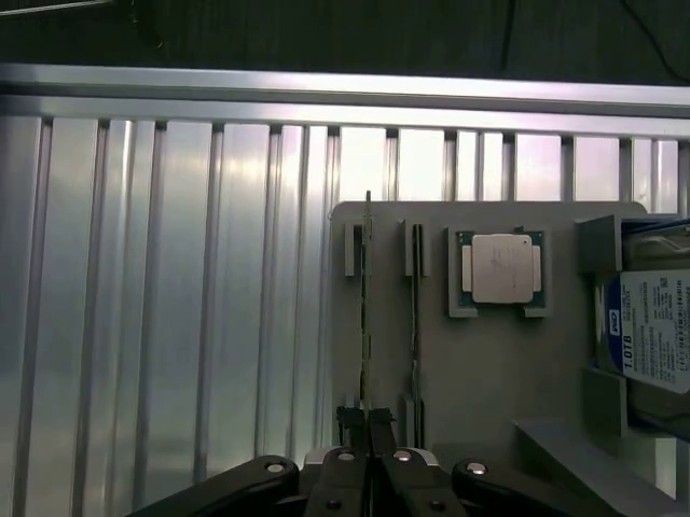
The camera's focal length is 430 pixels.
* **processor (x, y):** [500, 269]
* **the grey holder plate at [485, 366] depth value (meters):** 0.273
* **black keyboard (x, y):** Not found.
